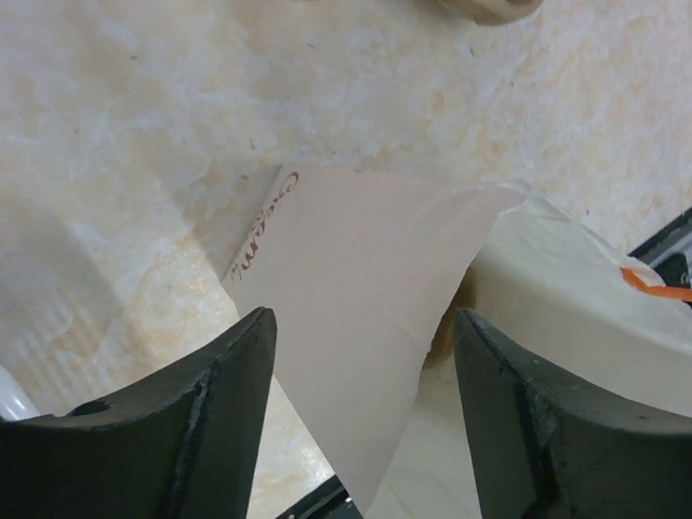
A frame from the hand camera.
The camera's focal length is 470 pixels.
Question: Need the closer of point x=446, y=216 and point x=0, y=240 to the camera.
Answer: point x=446, y=216

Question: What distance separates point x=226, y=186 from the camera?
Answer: roughly 364 millimetres

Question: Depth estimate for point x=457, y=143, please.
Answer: roughly 439 millimetres

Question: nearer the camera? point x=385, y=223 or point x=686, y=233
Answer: point x=385, y=223

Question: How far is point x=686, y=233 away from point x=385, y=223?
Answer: roughly 606 millimetres

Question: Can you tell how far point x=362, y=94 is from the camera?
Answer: roughly 393 millimetres

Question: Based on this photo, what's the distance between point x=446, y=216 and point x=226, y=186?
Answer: roughly 241 millimetres

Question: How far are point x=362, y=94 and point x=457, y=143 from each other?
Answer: roughly 107 millimetres

